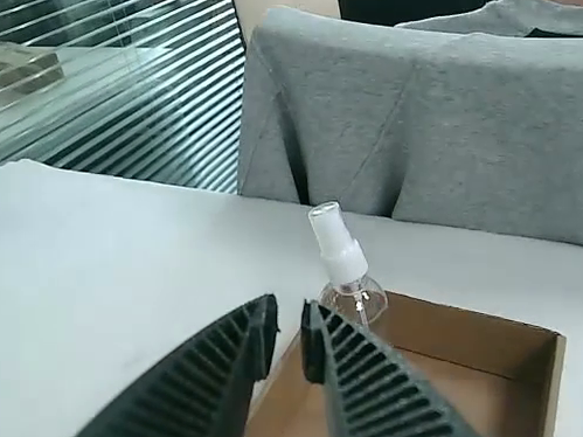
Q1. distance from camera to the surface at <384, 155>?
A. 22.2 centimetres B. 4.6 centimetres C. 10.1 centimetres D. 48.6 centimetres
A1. D. 48.6 centimetres

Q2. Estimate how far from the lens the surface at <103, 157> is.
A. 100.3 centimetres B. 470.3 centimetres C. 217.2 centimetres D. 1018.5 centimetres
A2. A. 100.3 centimetres

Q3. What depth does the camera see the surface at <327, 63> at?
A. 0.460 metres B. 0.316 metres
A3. A. 0.460 metres

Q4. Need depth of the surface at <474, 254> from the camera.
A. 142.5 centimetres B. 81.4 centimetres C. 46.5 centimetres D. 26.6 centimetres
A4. C. 46.5 centimetres

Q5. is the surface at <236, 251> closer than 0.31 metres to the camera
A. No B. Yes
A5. A. No

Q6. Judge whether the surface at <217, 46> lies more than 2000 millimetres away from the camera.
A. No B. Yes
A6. A. No

